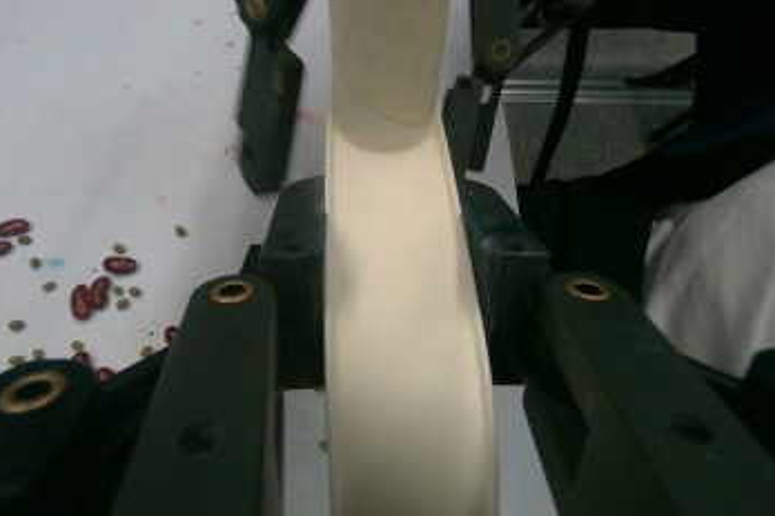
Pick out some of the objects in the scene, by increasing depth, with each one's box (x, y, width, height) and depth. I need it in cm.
1. red kidney bean: [71, 285, 20, 35], 21.8 cm
2. red kidney bean: [89, 276, 22, 33], 22.3 cm
3. red kidney bean: [102, 256, 36, 20], 23.0 cm

